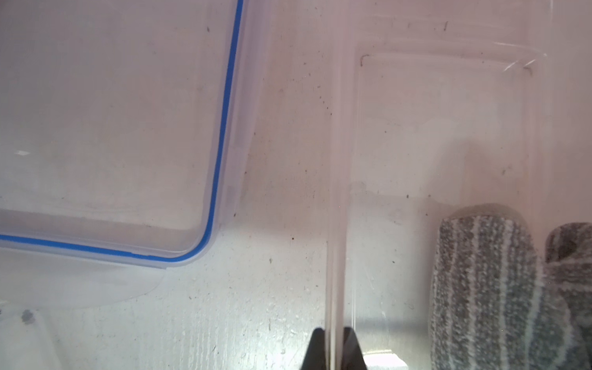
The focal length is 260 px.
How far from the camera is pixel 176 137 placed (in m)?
0.160

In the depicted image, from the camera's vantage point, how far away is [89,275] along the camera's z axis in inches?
6.29

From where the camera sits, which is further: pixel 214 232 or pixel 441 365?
pixel 214 232

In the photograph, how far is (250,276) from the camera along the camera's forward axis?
0.159m

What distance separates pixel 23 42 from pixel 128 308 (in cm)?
14.4

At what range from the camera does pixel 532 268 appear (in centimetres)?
10.1

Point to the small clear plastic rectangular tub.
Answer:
[440, 127]

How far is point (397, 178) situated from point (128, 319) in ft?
0.574

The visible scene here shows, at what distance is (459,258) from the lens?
0.402 ft

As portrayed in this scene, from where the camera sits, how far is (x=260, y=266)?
15.9 centimetres

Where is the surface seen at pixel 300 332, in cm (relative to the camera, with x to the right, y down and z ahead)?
(0.4, 8.5, 15.9)

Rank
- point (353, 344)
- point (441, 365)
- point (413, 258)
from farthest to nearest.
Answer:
1. point (413, 258)
2. point (441, 365)
3. point (353, 344)

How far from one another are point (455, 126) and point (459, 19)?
0.209 feet

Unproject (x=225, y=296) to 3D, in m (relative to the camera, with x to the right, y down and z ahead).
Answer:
(-0.040, 0.062, 0.159)

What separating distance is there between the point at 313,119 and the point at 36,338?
190 millimetres

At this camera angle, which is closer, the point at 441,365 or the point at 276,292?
the point at 441,365

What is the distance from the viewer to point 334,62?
15.9 centimetres

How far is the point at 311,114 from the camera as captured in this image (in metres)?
0.159
